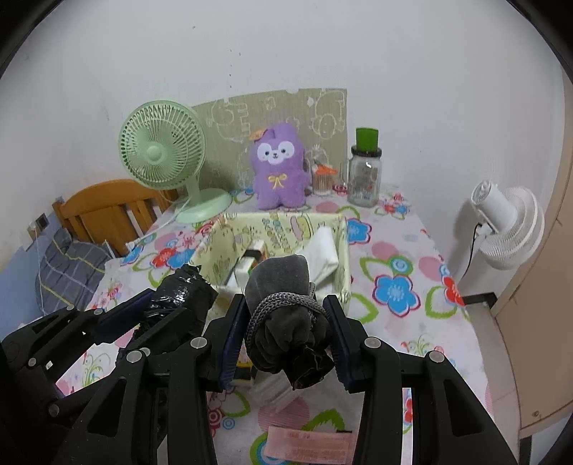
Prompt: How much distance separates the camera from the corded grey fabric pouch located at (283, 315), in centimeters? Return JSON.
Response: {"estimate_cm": 8.9}

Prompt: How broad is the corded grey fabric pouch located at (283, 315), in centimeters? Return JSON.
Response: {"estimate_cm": 3.9}

